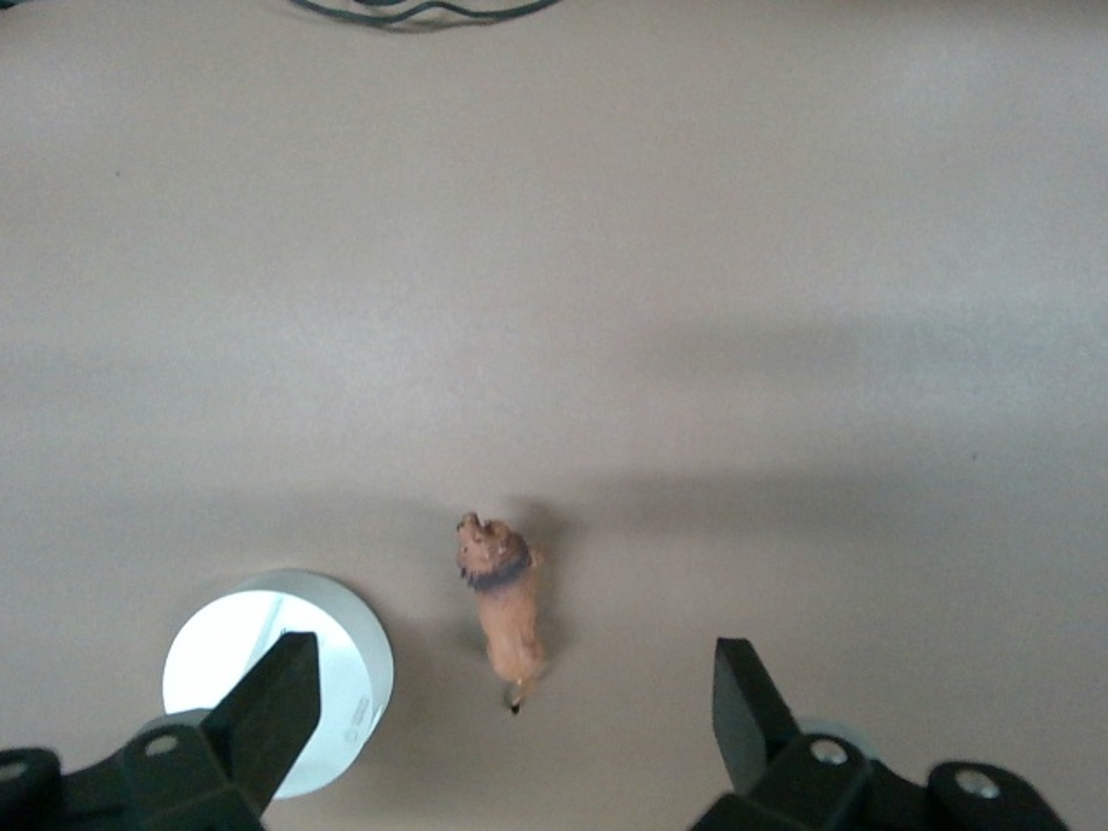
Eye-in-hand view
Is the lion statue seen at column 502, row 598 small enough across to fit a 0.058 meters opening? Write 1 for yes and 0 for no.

1

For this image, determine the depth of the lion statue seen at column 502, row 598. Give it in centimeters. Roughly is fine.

approximately 32 centimeters

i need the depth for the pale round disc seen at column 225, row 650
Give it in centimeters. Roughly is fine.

approximately 36 centimeters

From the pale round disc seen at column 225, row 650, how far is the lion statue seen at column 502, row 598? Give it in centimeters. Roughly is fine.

approximately 16 centimeters

